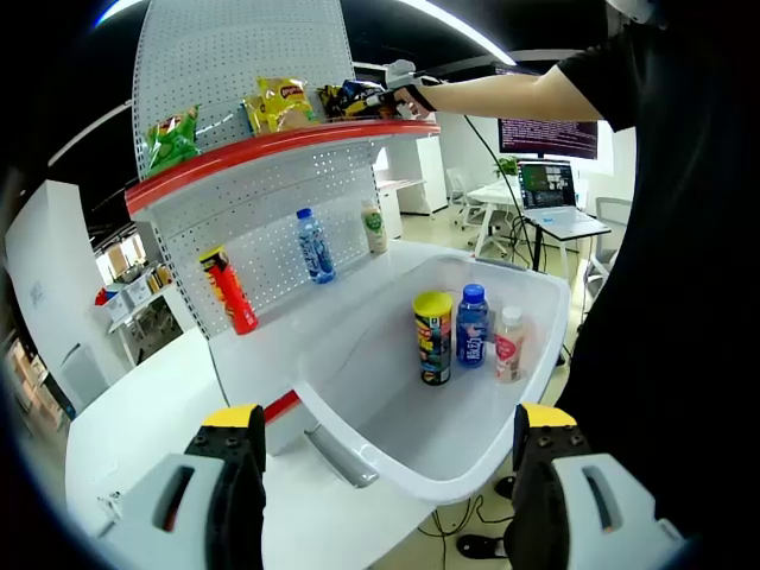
Query: Of the red-edged top shelf at pixel (271, 149) and the white shopping basket at pixel (358, 356), which has the smaller depth?
Result: the red-edged top shelf
Query: Of the laptop at pixel (550, 191) and the small pink-labelled bottle at pixel (510, 343), which has the smaller depth?
Result: the small pink-labelled bottle
Query: Of the red can at pixel (227, 291) and the white bottle at pixel (374, 228), which has the smaller depth?
Result: the red can
Query: Any idea how wide the yellow can at pixel (435, 339) is?
Result: around 6.0cm
Query: Please report the distance between the lens and the yellow can at pixel (435, 339).
Result: around 43.8cm
